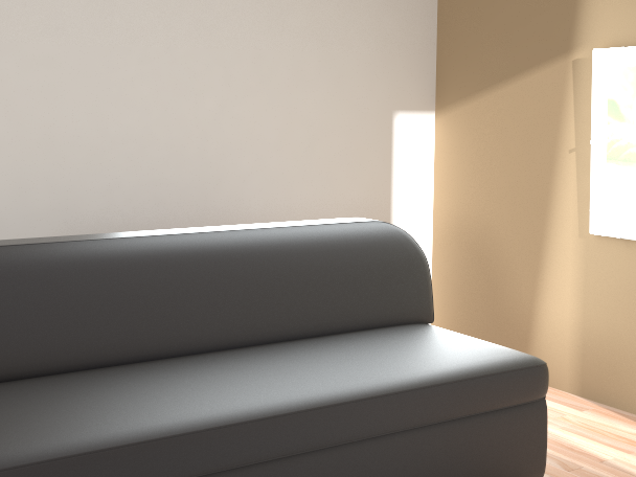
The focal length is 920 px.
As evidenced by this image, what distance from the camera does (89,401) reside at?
8.26ft

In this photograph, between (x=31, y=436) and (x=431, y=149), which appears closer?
(x=31, y=436)

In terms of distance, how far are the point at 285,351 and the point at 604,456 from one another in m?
1.36

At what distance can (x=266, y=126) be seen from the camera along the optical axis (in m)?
4.35

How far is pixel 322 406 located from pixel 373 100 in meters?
2.40

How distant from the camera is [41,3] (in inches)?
143

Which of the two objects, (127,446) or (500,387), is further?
(500,387)

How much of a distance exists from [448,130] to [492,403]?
2.17 meters

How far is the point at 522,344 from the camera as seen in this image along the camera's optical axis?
15.1ft

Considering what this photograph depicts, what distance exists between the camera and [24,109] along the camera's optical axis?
12.0ft

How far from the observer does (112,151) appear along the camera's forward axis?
154 inches

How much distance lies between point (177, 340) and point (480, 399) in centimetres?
97

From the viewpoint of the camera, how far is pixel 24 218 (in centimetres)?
371

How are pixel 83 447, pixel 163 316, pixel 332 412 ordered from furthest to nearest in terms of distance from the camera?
pixel 163 316 > pixel 332 412 > pixel 83 447

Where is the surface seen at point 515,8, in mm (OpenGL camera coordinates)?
(952, 1112, -4473)

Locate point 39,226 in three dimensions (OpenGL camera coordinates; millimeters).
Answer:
(-1155, 47, -3748)

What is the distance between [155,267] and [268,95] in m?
1.54

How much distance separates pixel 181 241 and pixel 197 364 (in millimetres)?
471

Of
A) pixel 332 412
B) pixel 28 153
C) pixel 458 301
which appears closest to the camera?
pixel 332 412

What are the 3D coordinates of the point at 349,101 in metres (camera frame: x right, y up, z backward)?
(0.16, 0.69, -4.62)

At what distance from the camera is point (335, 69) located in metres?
4.54

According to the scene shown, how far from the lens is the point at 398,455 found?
2849 mm

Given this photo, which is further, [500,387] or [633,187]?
[633,187]
